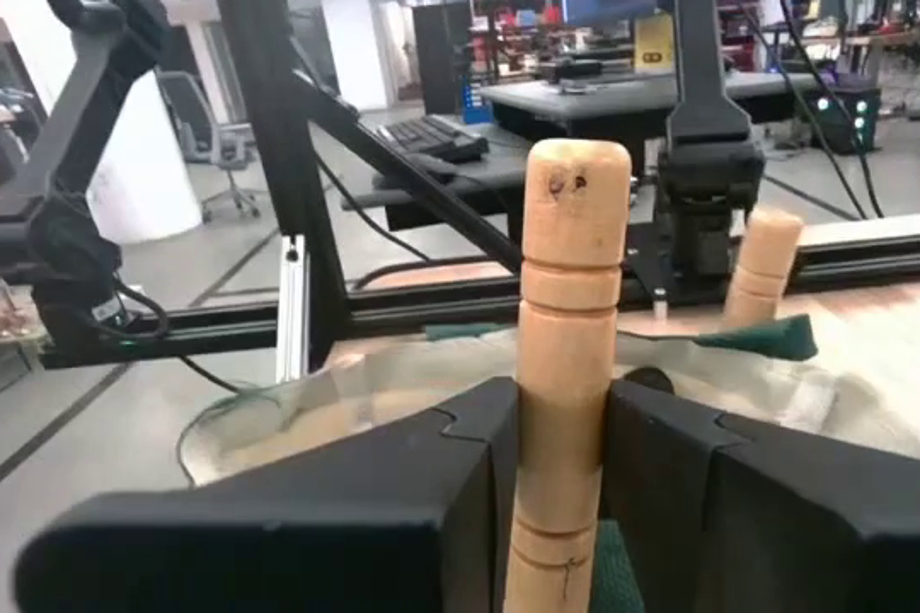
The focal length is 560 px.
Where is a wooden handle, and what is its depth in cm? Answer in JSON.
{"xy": [578, 169], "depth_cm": 8.6}
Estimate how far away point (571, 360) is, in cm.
9.5
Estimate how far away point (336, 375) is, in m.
0.194
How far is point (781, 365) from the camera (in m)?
0.181
